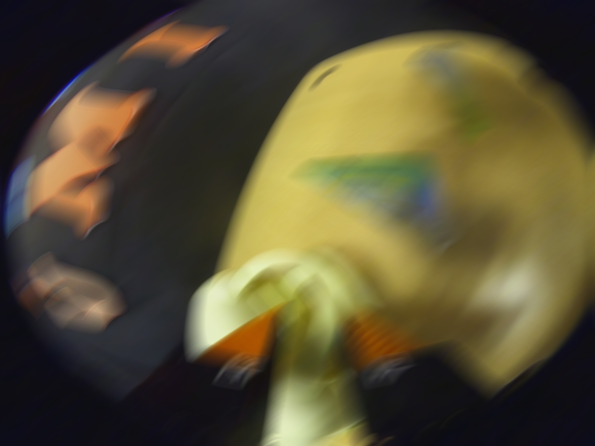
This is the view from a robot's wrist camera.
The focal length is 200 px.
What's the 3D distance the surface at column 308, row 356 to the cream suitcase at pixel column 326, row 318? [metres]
0.03 metres

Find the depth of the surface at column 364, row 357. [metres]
0.07 metres

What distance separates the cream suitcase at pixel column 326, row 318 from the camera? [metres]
0.11 metres

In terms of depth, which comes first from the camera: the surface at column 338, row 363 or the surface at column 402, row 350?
The surface at column 402, row 350

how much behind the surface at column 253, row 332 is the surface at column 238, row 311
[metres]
0.05 metres

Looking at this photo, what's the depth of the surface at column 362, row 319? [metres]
0.10 metres

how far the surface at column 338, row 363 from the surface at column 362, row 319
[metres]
0.04 metres

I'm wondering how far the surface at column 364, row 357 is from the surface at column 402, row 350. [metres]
0.02 metres

